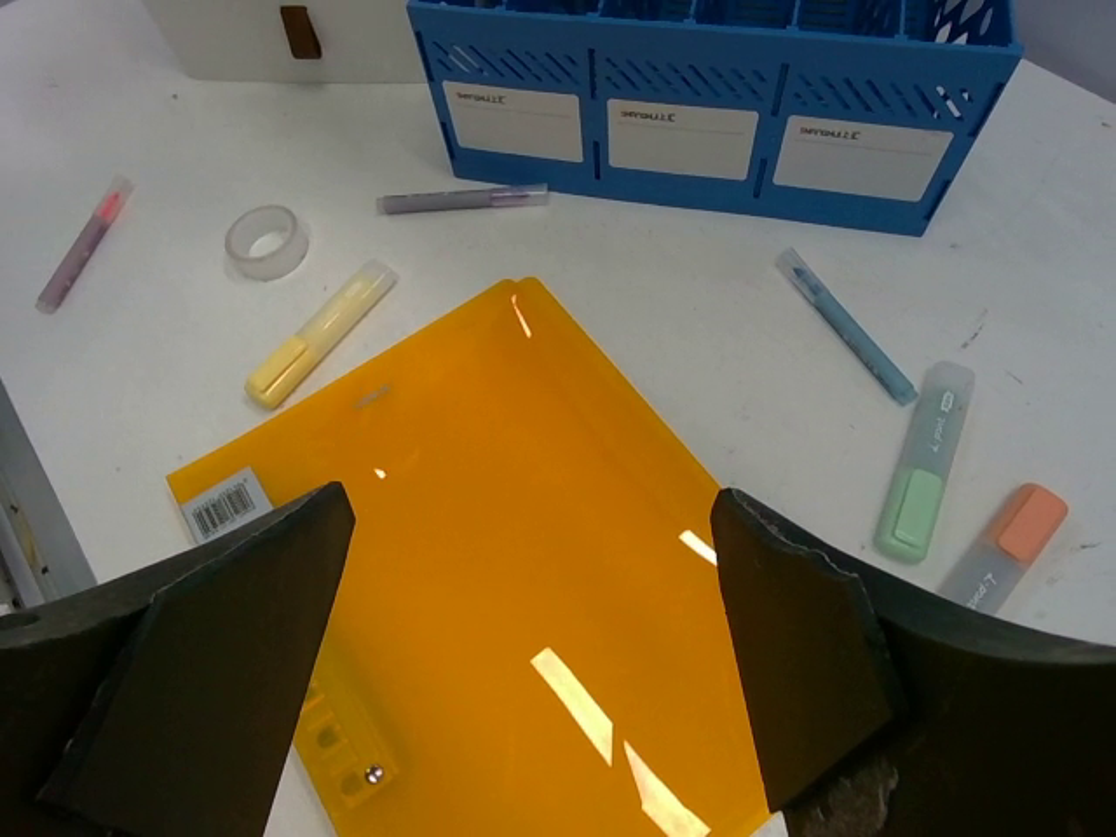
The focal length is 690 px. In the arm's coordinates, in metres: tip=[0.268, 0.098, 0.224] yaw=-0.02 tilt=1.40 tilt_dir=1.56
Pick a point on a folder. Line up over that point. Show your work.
Folder: pixel (508, 525)
Where the gripper would land: (572, 670)
Error right in the picture ≈ -0.034 m
Error up in the picture ≈ 0.074 m
Picture right, in the arm's axes = (cos(yaw), sin(yaw)) = (cos(-0.02), sin(-0.02)) = (1.000, -0.020)
Picture up, in the arm's axes = (-sin(yaw), cos(yaw)) = (0.020, 1.000)
Move = error right * picture right + error up * picture up = -0.034 * (1.000, -0.020) + 0.074 * (0.020, 1.000) = (-0.033, 0.075) m
Goal = tip + move = (0.268, 0.098) + (-0.033, 0.075) = (0.235, 0.173) m
Length of the move = sqrt((-0.033)^2 + 0.075^2) = 0.082 m
Lined up to begin with (within 0.02 m)? 0.082 >= 0.02, so no
